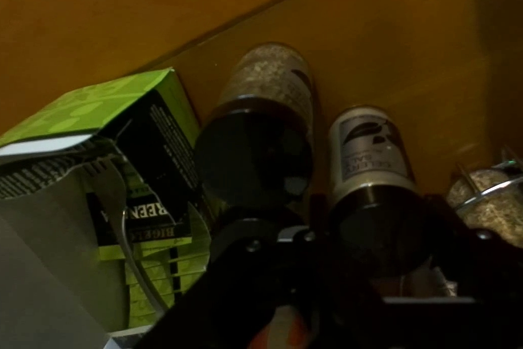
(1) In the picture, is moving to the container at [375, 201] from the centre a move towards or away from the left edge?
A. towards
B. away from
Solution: B.
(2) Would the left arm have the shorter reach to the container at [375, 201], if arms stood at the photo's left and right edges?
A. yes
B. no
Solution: B.
